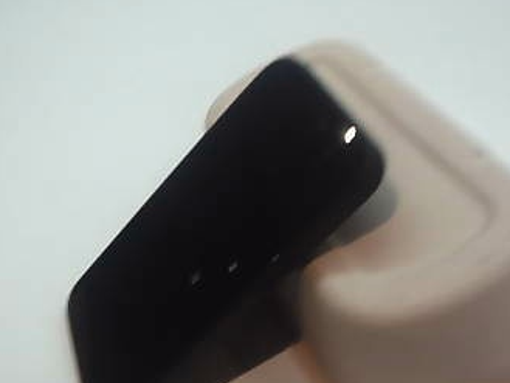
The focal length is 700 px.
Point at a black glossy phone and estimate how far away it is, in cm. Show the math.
Position in the image: (175, 310)
Edges: (148, 200), (296, 330)
Span in pixels = √((296 - 148)² + (330 - 200)²) = 197 px
Physical span ≈ 8.5 cm
Depth = focal length × physical span / span in pixels = 700 × 8.5 / 197 = 30.2 cm
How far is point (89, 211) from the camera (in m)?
0.391
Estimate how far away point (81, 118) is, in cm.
45.6
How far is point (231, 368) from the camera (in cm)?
28.6
